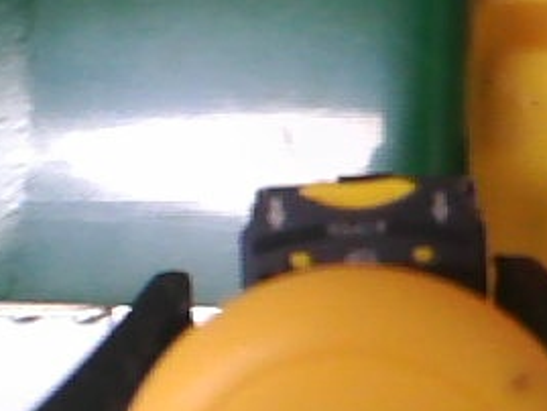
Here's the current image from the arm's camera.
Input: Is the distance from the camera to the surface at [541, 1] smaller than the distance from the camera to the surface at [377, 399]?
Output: No
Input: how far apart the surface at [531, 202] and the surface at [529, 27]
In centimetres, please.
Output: 5.0
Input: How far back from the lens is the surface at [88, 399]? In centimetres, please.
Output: 8.9
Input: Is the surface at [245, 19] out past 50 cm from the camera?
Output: No
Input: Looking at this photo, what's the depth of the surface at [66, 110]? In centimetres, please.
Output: 23.7
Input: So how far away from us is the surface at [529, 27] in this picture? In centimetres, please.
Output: 26.8
